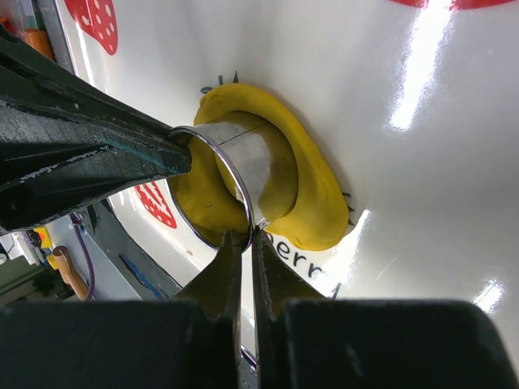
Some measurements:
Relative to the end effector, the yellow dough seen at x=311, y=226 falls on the right.
